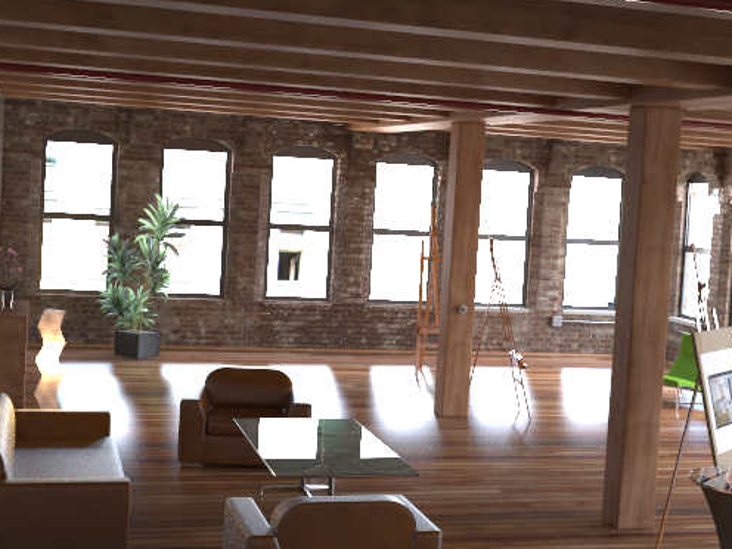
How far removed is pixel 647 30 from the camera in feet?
19.8

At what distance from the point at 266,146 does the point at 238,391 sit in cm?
705

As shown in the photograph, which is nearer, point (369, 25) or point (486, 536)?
point (369, 25)

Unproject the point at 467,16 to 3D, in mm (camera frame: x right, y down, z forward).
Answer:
(453, -1152, 5811)

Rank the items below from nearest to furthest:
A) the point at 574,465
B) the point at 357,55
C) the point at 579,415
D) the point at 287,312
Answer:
the point at 357,55
the point at 574,465
the point at 579,415
the point at 287,312

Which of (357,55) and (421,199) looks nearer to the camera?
(357,55)

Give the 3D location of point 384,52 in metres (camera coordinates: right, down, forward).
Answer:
(0.10, -1.23, 7.24)

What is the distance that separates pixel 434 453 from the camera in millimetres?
11812

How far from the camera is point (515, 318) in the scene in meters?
19.0

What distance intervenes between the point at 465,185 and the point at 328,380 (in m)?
3.47

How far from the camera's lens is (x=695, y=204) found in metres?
18.7

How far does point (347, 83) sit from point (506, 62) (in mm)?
2947

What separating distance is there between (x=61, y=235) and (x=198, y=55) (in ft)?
31.4

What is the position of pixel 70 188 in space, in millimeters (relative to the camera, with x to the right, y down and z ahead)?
(-3858, -1137, 17528)

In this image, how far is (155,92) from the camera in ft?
41.8

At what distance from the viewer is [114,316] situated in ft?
57.8

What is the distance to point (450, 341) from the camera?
1366cm

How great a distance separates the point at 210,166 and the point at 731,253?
23.6ft

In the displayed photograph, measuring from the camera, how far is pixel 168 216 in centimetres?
1703

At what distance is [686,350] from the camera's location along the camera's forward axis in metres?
15.7

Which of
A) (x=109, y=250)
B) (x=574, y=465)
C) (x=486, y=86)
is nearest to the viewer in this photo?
(x=486, y=86)

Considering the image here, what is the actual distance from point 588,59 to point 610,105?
2074 millimetres

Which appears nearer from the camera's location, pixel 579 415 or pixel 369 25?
pixel 369 25
